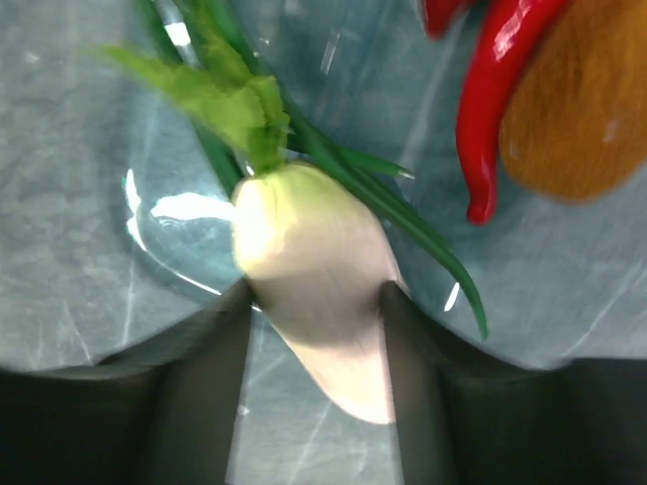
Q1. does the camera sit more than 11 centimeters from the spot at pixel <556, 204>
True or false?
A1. true

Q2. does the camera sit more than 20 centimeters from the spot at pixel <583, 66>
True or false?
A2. false

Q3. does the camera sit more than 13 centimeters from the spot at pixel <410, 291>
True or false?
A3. true

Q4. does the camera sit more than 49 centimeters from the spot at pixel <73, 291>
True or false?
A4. false

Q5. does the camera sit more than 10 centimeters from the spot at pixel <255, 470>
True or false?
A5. true

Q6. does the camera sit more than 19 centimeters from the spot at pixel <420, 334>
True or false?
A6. false

